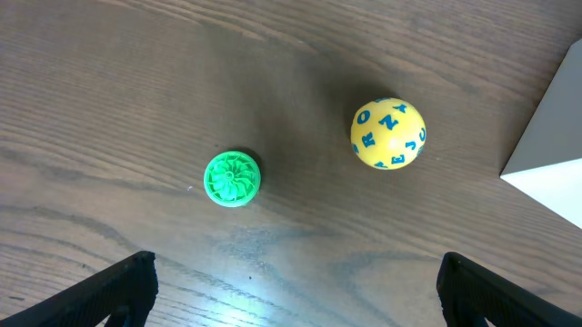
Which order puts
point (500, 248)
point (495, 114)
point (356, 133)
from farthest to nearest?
point (495, 114), point (500, 248), point (356, 133)

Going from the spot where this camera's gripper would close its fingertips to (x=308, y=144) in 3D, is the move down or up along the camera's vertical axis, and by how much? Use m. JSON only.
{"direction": "up", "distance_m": 0.054}

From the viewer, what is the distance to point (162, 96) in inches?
12.16

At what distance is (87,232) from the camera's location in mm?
281

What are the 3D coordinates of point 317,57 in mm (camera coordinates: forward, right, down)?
(322, 27, -117)

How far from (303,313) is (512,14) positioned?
0.404 meters

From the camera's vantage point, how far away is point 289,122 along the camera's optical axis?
1.008 ft

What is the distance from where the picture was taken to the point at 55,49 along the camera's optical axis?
12.44 inches

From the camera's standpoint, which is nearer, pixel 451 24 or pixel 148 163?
pixel 148 163

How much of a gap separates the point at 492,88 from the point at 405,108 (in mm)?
149

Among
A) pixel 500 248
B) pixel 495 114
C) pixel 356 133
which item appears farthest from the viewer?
pixel 495 114

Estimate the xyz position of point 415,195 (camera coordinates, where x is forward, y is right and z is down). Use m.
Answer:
(0.297, 0.122, 0.032)

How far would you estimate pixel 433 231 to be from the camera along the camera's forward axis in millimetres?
290

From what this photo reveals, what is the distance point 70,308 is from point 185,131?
0.257 metres

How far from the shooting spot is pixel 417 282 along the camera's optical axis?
0.922 feet

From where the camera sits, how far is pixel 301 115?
0.309 m

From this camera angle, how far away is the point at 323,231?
0.288 metres

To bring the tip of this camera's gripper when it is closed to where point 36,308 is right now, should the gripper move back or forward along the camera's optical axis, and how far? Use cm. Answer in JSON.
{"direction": "back", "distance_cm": 3.5}

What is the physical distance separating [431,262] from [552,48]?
28.3cm

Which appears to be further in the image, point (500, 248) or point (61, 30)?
point (61, 30)

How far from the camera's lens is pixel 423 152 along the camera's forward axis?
305mm

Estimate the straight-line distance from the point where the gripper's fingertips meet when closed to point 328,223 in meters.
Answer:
0.199

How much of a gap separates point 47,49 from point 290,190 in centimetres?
30.3

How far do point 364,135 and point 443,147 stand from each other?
109 millimetres

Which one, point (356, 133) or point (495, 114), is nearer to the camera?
point (356, 133)

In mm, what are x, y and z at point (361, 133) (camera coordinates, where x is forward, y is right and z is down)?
(256, 59, -27)

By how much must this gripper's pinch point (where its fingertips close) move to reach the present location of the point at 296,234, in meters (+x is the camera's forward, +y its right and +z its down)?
(0.191, 0.004, 0.035)
